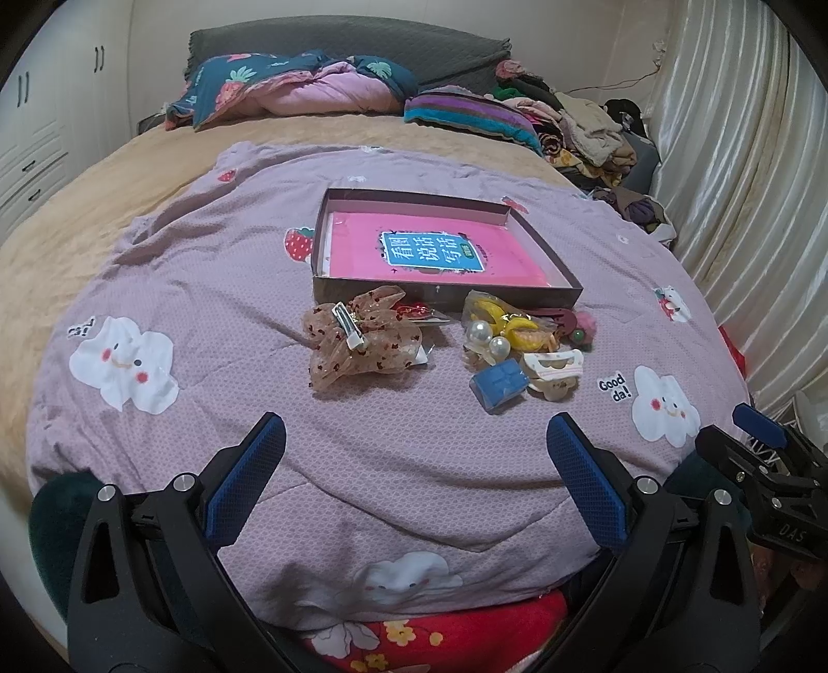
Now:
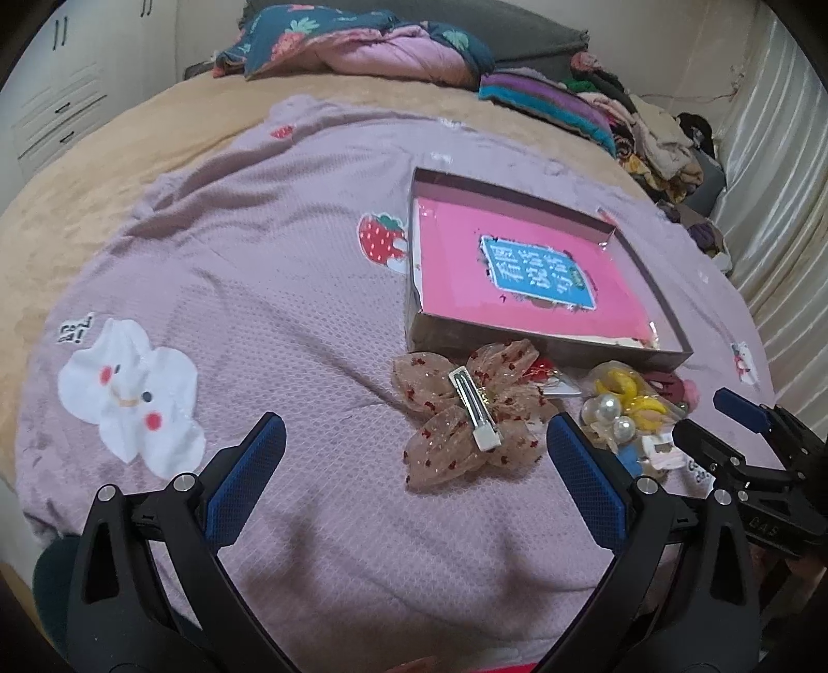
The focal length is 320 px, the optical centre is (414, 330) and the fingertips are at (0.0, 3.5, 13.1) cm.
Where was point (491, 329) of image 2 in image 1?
[366, 282]
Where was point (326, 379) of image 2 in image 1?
[259, 332]
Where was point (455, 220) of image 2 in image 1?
[363, 223]
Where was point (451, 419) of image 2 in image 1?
[333, 336]
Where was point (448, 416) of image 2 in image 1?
[331, 334]
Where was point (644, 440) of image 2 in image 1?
[526, 356]
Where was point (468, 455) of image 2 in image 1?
[346, 358]
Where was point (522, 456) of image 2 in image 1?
[392, 361]
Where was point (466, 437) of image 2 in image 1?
[343, 346]
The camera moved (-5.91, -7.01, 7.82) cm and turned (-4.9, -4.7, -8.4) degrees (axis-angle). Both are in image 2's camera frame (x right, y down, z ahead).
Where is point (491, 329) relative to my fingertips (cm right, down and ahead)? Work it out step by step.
In image 1: (366, 282)
Lens distortion: small
Without the rotation = (366, 282) rotated by (4.9, 4.7, 8.4) degrees = (401, 249)
Disparity in x = 401 − 491 = -90 px
Pixels from centre = 401 − 414 = -13 px
Depth = (focal length × move right − pixels from centre × move ahead) ÷ disparity = (320 × (-5.91) − (-13) × 7.82) ÷ (-90) = (-1891.2 − (-101.66)) ÷ (-90) = -1789.54 ÷ (-90) = 19.9 cm
Right of the camera = (x − centre x) × depth ÷ focal length = (491 − 414) × 19.9 ÷ 320 = 4.8 cm
Down from the camera = (y − centre y) × depth ÷ focal length = (329 − 330) × 19.9 ÷ 320 = -0.1 cm
From the fingertips = (right, down, depth) − fingertips = (4.8, -0.1, 19.9) − (0.0, 3.5, 13.1) = (4.8, -3.6, 6.8) cm
Between the fingers? no
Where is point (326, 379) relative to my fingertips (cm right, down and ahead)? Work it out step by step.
In image 1: (259, 332)
Lens distortion: small
Without the rotation = (259, 332) rotated by (4.9, 4.7, 8.4) degrees = (293, 285)
Disparity in y = 285 − 379 = -94 px
Pixels from centre = 285 − 330 = -45 px
Depth = (focal length × move down − pixels from centre × move ahead) ÷ disparity = (320 × (-7.01) − (-45) × 7.82) ÷ (-94) = (-2243.2 − (-351.9)) ÷ (-94) = -1891.3 ÷ (-94) = 20.1 cm
Right of the camera ≈ -5.7 cm
Down from the camera ≈ 3.2 cm
From the fingertips = (right, down, depth) − fingertips = (-5.7, 3.2, 20.1) − (0.0, 3.5, 13.1) = (-5.7, -0.3, 7.0) cm
Between the fingers? no
